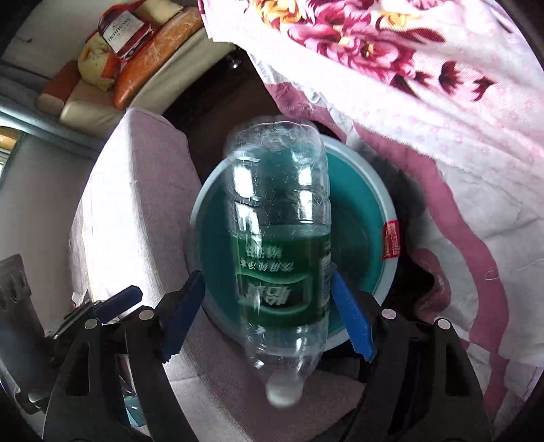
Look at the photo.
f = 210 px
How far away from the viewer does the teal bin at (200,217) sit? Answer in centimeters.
25
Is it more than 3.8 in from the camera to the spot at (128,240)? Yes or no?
yes
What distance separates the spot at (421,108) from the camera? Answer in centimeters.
10
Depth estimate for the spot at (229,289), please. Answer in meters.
0.26
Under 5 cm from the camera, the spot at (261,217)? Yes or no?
no
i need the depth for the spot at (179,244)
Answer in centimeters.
25
